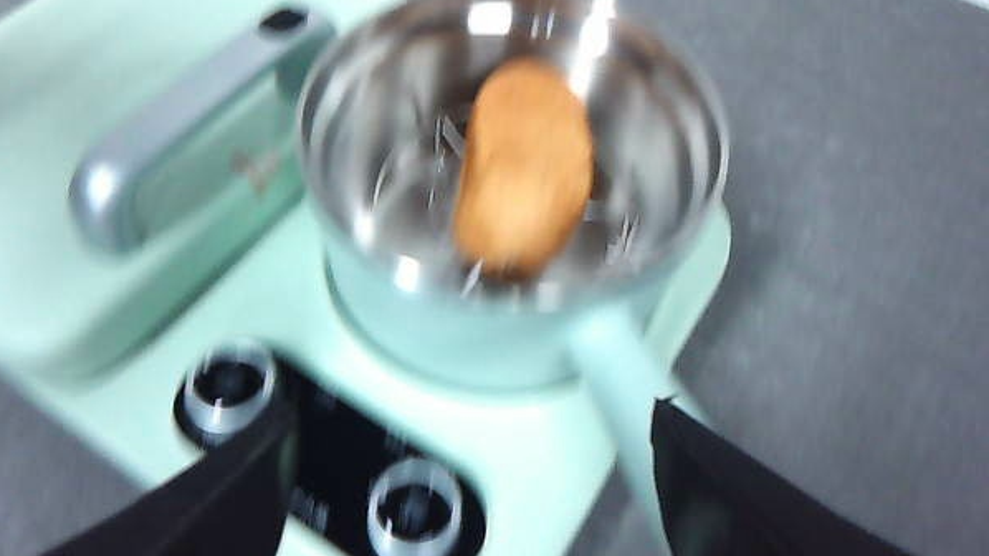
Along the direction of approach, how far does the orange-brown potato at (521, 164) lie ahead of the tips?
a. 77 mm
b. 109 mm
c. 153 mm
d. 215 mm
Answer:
c
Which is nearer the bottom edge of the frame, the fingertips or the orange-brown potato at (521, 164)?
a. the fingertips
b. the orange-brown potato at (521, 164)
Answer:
a
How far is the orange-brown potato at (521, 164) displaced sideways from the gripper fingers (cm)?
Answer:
1.7 cm right
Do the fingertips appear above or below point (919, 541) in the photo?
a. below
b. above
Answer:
b
